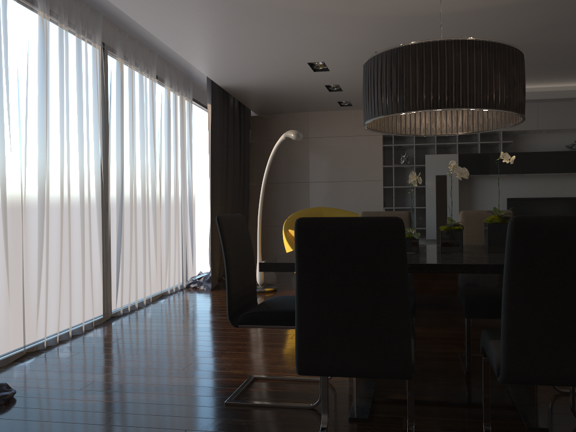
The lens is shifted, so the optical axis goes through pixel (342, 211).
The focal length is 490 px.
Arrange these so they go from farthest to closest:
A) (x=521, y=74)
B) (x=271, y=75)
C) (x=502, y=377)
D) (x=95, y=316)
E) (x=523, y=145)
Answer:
(x=523, y=145) → (x=271, y=75) → (x=95, y=316) → (x=521, y=74) → (x=502, y=377)

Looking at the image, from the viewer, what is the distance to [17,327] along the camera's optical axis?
3255 mm

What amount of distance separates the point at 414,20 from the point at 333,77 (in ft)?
6.15

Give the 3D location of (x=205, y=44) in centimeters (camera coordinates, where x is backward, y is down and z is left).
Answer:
(-452, -152, 125)

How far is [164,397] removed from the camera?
2.61 metres

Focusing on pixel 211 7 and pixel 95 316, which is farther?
pixel 95 316

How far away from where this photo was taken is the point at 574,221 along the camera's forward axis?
1.53 m

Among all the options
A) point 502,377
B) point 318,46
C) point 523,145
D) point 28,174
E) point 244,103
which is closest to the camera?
point 502,377

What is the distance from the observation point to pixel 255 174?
8057 mm

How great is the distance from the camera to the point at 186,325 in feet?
13.9

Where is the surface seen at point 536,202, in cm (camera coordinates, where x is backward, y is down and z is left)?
(-749, -13, -294)

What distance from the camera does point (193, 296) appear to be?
223 inches

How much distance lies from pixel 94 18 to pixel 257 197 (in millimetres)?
4176

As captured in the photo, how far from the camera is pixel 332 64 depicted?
5225mm

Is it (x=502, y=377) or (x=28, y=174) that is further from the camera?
(x=28, y=174)

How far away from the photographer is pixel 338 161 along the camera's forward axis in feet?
25.2

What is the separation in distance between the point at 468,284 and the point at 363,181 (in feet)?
17.2

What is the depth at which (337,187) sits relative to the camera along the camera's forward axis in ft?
25.2

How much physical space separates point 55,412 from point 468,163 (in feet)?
20.3

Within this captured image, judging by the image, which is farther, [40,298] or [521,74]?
[40,298]

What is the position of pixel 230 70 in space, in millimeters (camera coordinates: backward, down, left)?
(-5372, -1531, 1209)

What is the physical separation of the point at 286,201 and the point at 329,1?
4.55 meters

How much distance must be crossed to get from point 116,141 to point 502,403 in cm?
388
